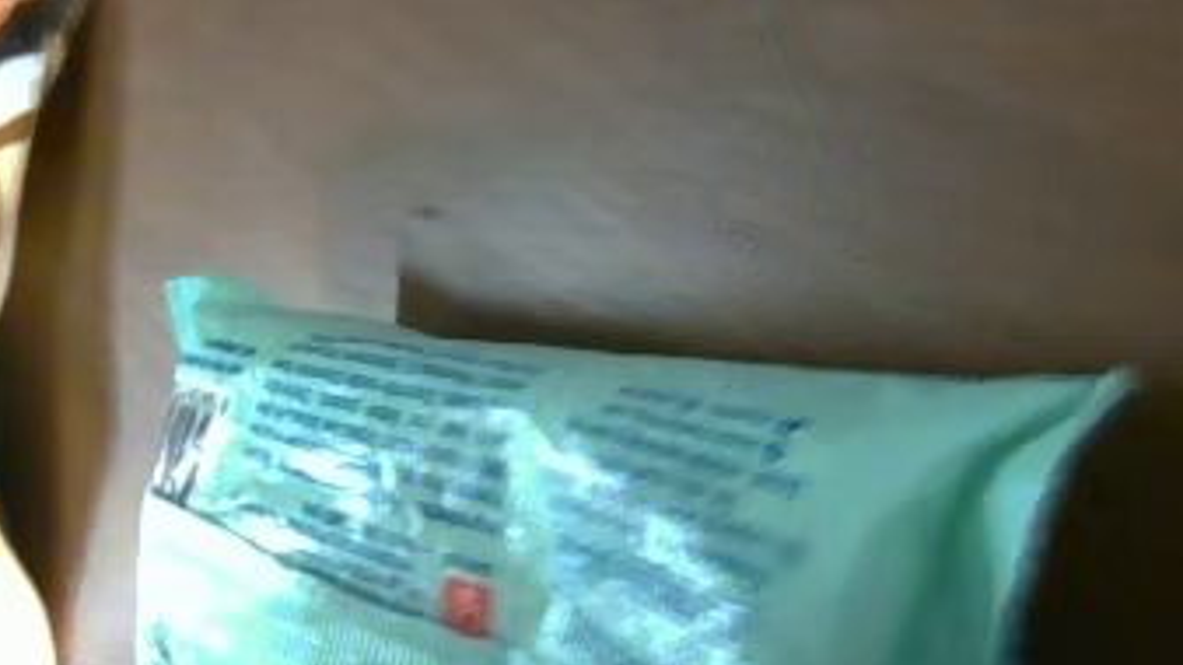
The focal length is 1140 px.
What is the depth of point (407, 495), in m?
0.105
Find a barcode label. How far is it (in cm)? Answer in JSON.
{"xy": [197, 404], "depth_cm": 12.9}
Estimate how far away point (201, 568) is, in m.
0.124
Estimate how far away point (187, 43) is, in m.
0.216
